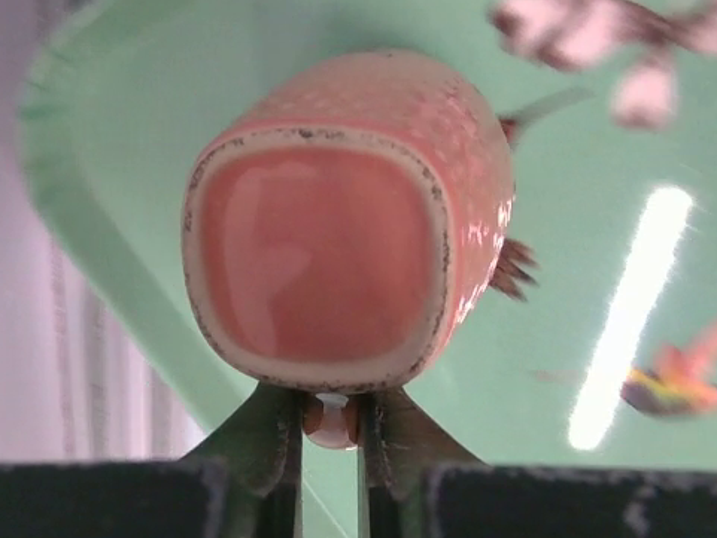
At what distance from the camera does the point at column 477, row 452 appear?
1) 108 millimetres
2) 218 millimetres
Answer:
2) 218 millimetres
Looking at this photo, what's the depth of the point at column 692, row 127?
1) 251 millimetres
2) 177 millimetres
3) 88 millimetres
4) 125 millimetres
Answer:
2) 177 millimetres
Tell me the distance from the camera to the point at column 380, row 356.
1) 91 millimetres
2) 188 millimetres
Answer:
1) 91 millimetres
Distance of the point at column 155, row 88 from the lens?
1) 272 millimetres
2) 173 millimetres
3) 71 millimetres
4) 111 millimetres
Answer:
2) 173 millimetres
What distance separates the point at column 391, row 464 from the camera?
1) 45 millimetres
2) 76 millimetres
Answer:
2) 76 millimetres
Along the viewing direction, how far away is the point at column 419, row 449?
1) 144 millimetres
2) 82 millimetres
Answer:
2) 82 millimetres
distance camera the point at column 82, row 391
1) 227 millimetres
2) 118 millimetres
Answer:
1) 227 millimetres
